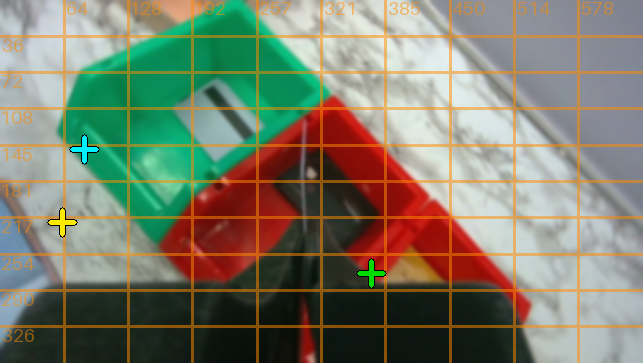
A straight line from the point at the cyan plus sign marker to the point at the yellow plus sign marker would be 64 millimeters long.
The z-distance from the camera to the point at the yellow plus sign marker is 261 millimeters.
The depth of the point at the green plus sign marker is 233 millimeters.
